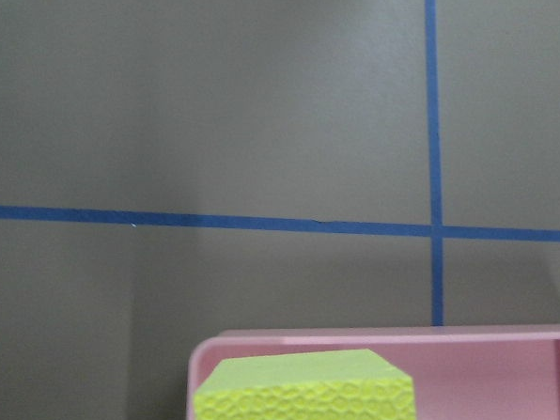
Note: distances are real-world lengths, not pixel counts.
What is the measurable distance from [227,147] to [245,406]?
242mm

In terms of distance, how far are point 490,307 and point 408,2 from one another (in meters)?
0.274

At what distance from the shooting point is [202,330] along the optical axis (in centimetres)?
33.1

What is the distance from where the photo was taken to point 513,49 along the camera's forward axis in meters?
0.397

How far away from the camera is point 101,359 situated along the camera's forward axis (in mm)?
320

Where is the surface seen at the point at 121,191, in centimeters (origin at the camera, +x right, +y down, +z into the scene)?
(-12.3, -1.5, 33.8)

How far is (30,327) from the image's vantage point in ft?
1.039

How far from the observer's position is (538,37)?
0.402 m

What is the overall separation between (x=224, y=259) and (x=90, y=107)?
16.1 centimetres

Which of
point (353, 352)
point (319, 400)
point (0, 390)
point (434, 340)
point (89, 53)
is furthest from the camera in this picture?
point (89, 53)

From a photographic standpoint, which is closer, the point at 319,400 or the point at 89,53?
the point at 319,400

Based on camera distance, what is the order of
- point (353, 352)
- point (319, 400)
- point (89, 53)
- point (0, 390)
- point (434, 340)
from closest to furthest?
point (319, 400)
point (353, 352)
point (434, 340)
point (0, 390)
point (89, 53)

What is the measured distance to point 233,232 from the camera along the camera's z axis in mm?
344

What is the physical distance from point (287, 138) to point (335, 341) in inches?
7.07

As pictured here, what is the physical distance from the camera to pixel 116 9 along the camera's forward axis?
357 mm

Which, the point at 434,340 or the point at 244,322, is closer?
the point at 434,340

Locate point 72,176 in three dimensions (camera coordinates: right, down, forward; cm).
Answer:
(-16.0, -2.6, 33.5)

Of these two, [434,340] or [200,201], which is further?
[200,201]

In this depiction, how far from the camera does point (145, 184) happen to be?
34.1 centimetres

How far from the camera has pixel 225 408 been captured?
0.141m

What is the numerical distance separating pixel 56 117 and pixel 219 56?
0.138 meters

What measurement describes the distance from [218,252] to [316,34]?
0.204 metres

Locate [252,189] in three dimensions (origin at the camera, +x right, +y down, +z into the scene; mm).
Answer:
(-22, -17, 351)
